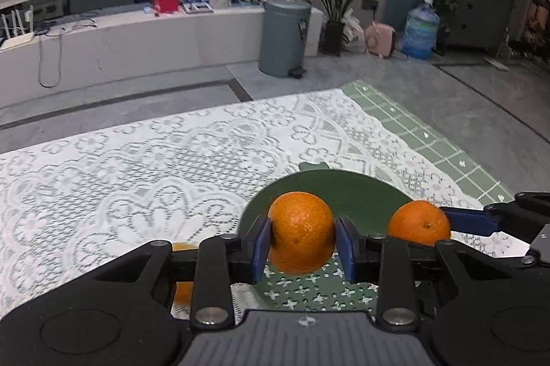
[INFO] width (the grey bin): 9.3 inches.
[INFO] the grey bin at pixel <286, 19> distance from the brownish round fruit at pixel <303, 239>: 61.2 inches.
